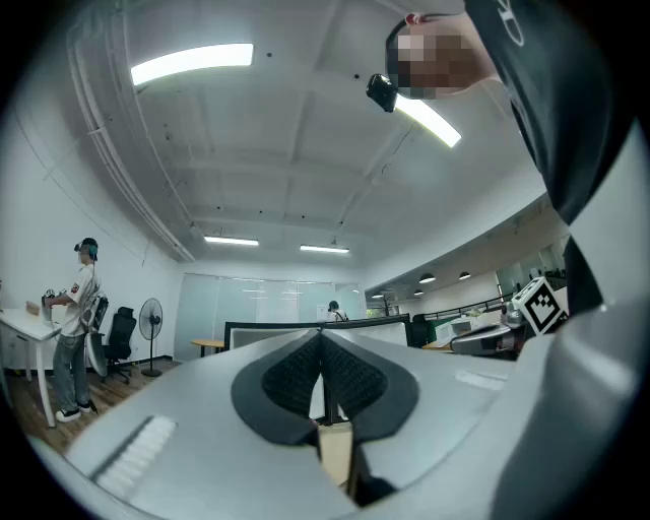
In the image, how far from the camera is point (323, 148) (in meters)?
2.383

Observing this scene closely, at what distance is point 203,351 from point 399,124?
5.500m

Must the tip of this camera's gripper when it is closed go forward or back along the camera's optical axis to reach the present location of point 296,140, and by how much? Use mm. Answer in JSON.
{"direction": "forward", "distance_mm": 2097}

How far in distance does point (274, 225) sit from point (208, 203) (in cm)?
183.4

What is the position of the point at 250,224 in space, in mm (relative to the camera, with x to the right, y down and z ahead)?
(-2047, -942, 3967)

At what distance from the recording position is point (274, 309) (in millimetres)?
4175

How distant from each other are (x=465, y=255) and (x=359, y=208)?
3.306m

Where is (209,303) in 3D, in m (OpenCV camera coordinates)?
(-3.156, 1.231, 3.574)

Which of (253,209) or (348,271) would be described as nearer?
(253,209)

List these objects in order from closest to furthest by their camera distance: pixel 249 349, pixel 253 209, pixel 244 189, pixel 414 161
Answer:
pixel 249 349, pixel 414 161, pixel 244 189, pixel 253 209

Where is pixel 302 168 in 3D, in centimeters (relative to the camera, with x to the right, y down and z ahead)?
(-42.6, -177.2, 271.6)

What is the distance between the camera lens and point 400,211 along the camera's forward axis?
3.934 meters

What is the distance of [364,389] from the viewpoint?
0.065 m

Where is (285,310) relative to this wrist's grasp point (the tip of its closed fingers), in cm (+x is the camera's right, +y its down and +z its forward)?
(-112.0, 145.5, 416.2)

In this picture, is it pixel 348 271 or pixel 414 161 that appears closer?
pixel 414 161

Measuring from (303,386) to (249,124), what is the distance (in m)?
3.066

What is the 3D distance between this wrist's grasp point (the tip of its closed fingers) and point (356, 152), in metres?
3.155

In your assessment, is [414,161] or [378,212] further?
[378,212]

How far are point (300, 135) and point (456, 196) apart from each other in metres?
3.435

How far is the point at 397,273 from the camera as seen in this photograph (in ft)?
13.498

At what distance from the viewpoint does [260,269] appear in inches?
180.08

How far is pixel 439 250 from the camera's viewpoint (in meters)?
2.977

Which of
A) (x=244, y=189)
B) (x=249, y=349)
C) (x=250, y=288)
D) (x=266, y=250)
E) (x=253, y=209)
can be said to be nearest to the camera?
(x=249, y=349)

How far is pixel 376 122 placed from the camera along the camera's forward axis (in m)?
1.907

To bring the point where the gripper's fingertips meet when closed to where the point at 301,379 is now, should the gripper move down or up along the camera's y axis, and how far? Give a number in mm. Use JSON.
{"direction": "down", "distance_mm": 23}

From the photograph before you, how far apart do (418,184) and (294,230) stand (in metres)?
3.453

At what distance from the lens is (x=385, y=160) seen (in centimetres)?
259.3
